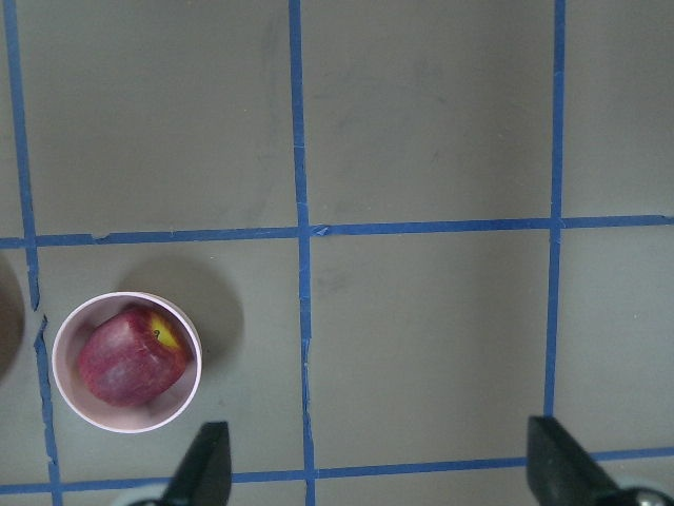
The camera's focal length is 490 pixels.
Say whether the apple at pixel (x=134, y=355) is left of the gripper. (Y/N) Y
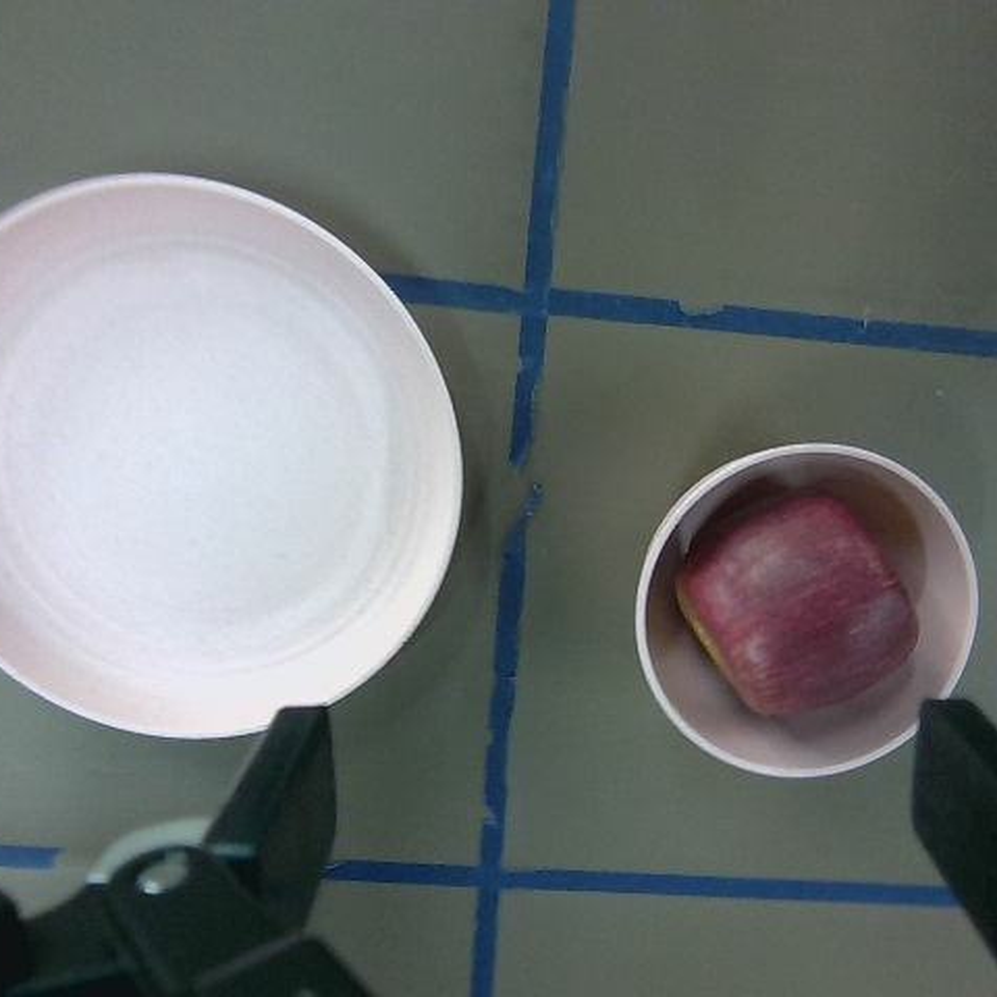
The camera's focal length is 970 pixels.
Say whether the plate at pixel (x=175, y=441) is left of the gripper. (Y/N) Y
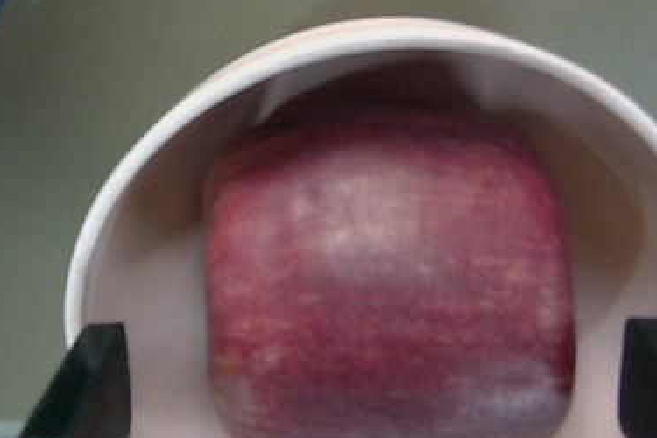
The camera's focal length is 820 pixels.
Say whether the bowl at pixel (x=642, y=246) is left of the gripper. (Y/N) N
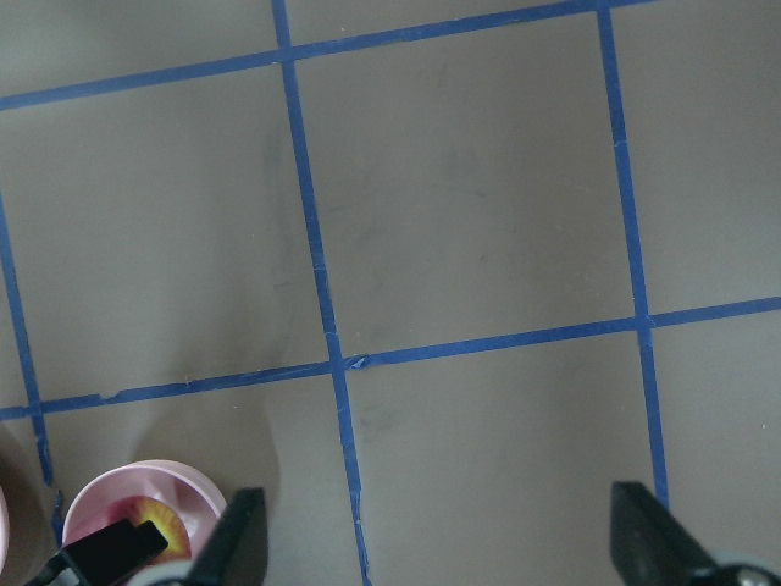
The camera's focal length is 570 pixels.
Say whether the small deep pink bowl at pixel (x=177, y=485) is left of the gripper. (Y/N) Y
